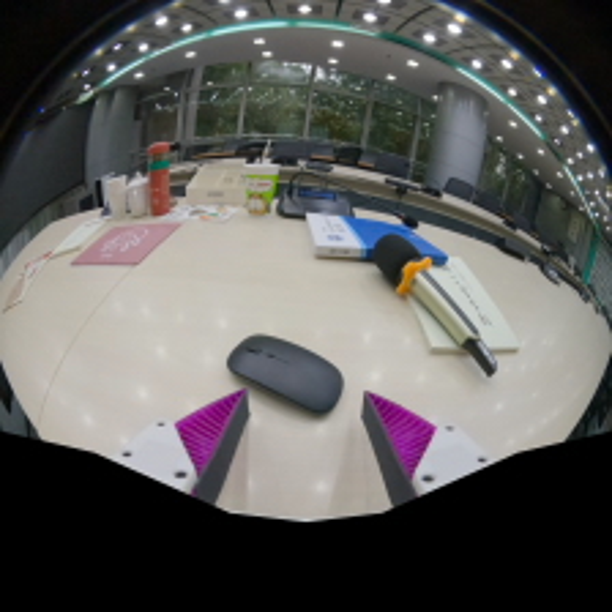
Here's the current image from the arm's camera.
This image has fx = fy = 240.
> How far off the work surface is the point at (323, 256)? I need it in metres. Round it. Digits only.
0.00
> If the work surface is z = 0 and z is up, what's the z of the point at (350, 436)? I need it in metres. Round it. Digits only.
0.00
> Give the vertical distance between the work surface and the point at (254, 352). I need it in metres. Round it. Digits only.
0.02
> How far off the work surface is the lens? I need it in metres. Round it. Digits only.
0.20
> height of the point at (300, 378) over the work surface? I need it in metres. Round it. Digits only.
0.02
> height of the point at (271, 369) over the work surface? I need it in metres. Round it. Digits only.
0.02
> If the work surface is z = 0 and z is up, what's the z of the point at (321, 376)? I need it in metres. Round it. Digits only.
0.02
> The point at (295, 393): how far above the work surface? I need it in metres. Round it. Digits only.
0.02
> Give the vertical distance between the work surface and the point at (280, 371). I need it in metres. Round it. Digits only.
0.02
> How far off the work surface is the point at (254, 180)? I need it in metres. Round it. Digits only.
0.10
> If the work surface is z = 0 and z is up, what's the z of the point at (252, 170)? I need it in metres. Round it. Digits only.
0.12
